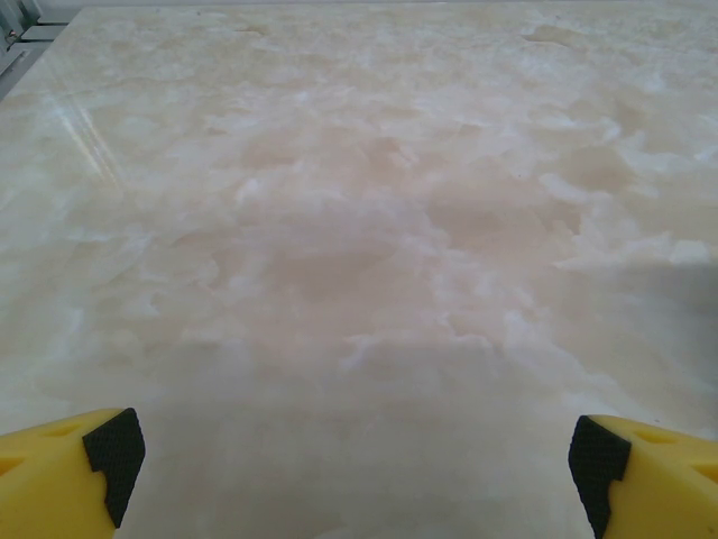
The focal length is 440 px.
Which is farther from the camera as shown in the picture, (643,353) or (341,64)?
(341,64)

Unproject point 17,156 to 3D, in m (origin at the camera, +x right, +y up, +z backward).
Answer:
(-0.187, 0.065, -0.244)

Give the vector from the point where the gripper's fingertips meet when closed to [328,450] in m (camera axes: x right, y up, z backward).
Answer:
(-0.009, -0.025, -0.052)

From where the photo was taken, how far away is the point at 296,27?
0.328 meters

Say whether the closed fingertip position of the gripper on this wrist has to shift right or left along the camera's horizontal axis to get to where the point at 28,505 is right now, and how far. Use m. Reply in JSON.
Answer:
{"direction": "left", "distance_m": 0.048}

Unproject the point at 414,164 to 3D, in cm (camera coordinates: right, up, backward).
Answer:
(3.3, 5.7, -23.1)

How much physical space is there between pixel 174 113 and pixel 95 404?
0.591 feet

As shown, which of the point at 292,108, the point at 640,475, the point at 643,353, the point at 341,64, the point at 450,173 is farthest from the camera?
the point at 341,64

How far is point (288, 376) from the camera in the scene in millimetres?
162

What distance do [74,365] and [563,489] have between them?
17.8 centimetres

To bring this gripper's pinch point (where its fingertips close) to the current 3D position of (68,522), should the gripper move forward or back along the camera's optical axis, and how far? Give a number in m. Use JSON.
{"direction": "back", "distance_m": 0.021}

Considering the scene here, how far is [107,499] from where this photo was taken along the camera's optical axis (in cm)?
8.4

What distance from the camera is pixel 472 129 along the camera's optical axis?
24.8 cm

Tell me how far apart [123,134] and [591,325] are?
26.1 cm

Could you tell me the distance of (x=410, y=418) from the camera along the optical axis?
0.499 ft

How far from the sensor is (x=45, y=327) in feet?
0.581

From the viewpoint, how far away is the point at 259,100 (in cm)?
27.0

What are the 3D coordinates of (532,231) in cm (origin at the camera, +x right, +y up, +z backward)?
(8.3, 1.9, -20.1)

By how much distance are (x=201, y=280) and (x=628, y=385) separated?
17.1 cm

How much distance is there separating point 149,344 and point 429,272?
0.383 feet

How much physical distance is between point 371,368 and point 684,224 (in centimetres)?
16.3

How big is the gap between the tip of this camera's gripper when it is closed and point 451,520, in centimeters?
6.4

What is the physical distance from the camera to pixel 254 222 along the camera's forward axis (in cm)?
20.9

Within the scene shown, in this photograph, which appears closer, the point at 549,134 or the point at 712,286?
the point at 712,286

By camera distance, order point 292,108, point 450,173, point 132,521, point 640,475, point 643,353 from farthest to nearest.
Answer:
point 292,108, point 450,173, point 643,353, point 132,521, point 640,475

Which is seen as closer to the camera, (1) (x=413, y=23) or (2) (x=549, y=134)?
(2) (x=549, y=134)

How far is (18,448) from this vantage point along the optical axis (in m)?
0.072
